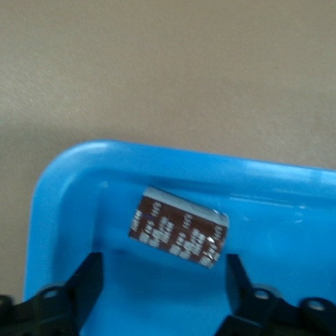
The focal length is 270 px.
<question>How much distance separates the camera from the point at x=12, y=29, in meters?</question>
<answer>0.156 m</answer>
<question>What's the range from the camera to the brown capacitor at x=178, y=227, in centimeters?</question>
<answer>13.0 cm</answer>
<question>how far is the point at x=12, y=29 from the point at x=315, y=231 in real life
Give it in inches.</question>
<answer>8.1 in</answer>
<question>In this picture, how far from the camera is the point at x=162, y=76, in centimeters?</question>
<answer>15.3 cm</answer>
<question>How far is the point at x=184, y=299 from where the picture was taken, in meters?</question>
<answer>0.159 m</answer>
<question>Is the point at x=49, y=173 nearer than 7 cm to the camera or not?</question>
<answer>no</answer>
